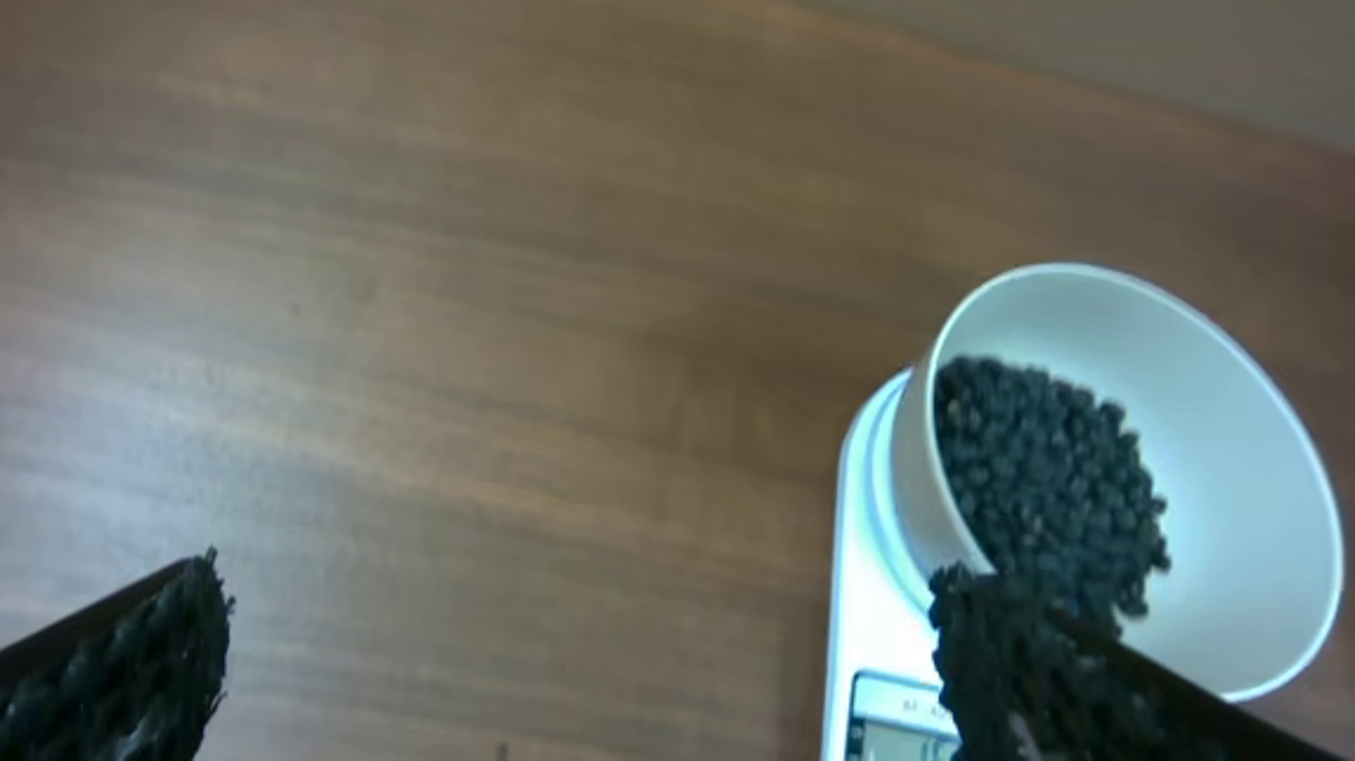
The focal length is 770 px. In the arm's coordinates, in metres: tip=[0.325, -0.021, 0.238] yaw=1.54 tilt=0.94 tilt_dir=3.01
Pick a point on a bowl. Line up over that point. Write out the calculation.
Bowl: at (1261, 421)
Spot straight below the gripper: (512, 692)
Error right in the image ≈ 0.297 m
Error up in the image ≈ 0.101 m
Image right, in the arm's axes = (cos(yaw), sin(yaw)) = (cos(1.54), sin(1.54)) = (0.031, 1.000)
Image up, in the arm's axes = (-sin(yaw), cos(yaw)) = (-1.000, 0.031)
Move = error right × image right + error up × image up = 0.297 × (0.031, 1.000) + 0.101 × (-1.000, 0.031) = (-0.092, 0.300) m
Target = tip + move = (0.325, -0.021) + (-0.092, 0.300) = (0.233, 0.279) m
Distance to move = √((-0.092)² + 0.300²) = 0.314 m
Lined up already (within 0.02 m)? 0.314 ≥ 0.02, so no
